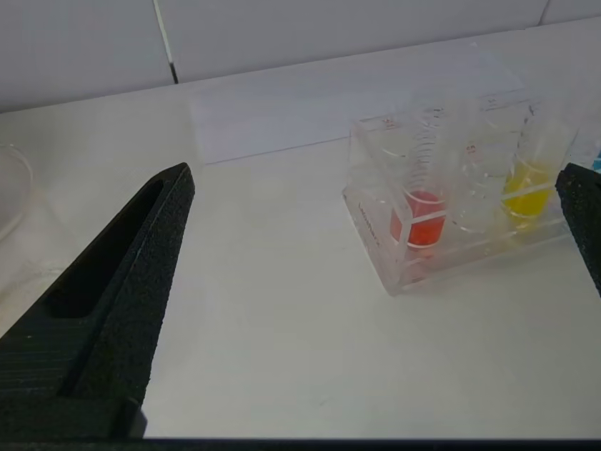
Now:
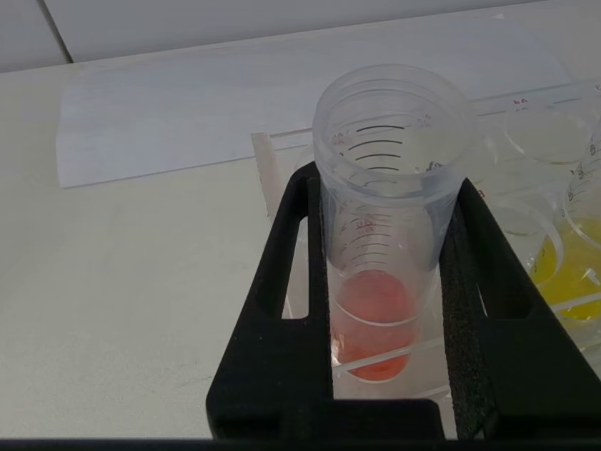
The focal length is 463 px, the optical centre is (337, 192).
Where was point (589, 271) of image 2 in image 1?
[528, 179]
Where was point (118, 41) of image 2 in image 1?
[213, 66]
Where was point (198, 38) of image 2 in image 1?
[267, 63]
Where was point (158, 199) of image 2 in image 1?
[267, 168]
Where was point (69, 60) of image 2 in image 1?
[176, 81]
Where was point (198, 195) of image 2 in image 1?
[292, 165]
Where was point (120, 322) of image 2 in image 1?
[263, 236]
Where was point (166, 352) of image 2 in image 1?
[294, 250]
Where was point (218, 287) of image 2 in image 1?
[317, 216]
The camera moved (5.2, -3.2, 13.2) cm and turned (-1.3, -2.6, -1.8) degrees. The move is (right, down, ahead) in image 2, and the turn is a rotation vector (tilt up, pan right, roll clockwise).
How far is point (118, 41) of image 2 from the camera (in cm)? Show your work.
In image 1: (213, 66)
Lens distortion: small
With the camera's turn undone = (213, 66) rotated by (1.3, 2.6, 1.8) degrees = (239, 53)
Shift in x = 239 - 118 = 121 px
Pixels from centre = 239 - 337 = -98 px
Depth = (focal length * move right - pixels from centre * move ahead) / shift = (463 * 5.2 - (-98) * 13.2) / 121 = (2407.6 - (-1293.6)) / 121 = 3701.2 / 121 = 30.6 cm
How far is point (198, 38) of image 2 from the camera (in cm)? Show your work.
In image 1: (267, 63)
Lens distortion: small
With the camera's turn undone = (267, 63) rotated by (1.3, 2.6, 1.8) degrees = (292, 51)
Shift in x = 292 - 198 = 94 px
Pixels from centre = 292 - 337 = -45 px
Depth = (focal length * move right - pixels from centre * move ahead) / shift = (463 * 5.2 - (-45) * 13.2) / 94 = (2407.6 - (-594)) / 94 = 3001.6 / 94 = 31.9 cm
